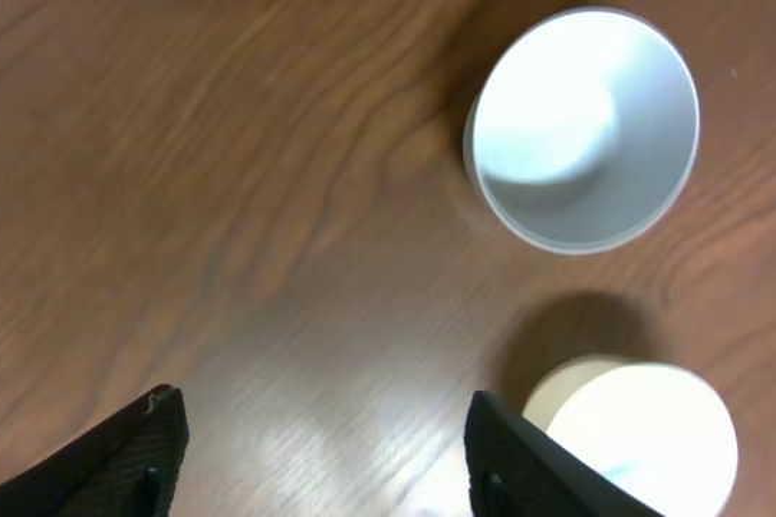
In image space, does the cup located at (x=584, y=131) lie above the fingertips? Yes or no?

yes

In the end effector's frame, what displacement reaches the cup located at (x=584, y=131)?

right: 159 mm, then up: 24 mm, then forward: 216 mm

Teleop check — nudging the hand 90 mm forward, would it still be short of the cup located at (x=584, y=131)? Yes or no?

yes

